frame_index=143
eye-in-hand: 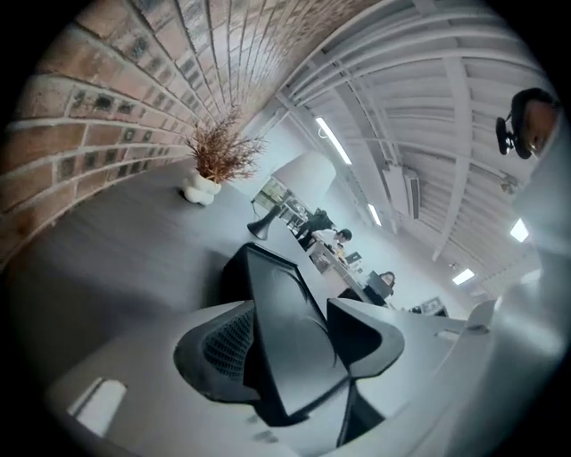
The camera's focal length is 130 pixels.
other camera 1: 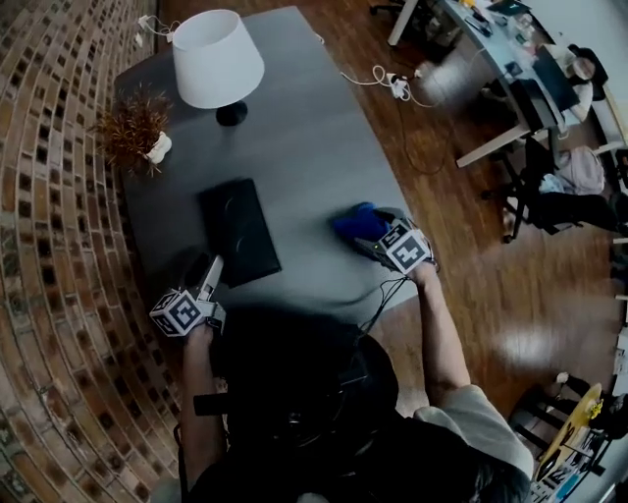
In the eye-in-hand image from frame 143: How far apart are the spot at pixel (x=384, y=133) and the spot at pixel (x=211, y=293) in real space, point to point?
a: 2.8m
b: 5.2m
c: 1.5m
a
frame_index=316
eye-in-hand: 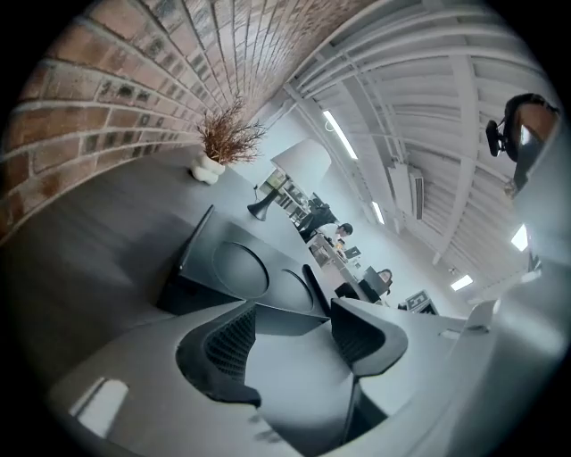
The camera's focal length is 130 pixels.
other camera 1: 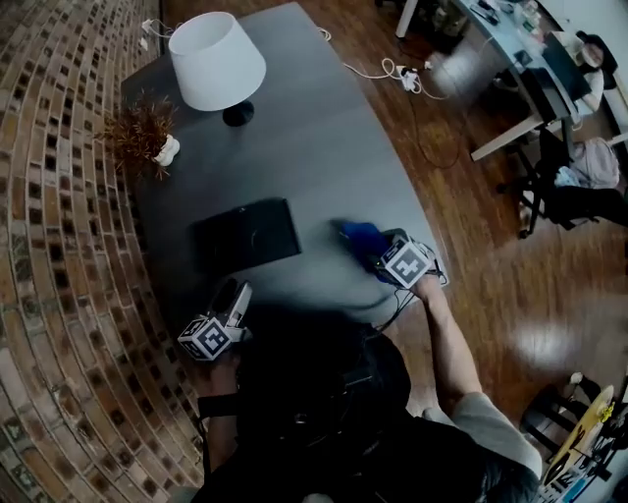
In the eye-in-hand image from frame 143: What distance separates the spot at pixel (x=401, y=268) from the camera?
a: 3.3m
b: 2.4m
a
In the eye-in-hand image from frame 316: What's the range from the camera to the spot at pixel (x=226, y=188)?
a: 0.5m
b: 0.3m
a
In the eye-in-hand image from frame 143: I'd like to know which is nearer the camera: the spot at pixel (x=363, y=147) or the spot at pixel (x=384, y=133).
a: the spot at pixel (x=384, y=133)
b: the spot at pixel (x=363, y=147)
a
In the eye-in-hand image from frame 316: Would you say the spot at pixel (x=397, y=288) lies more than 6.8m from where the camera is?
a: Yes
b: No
b
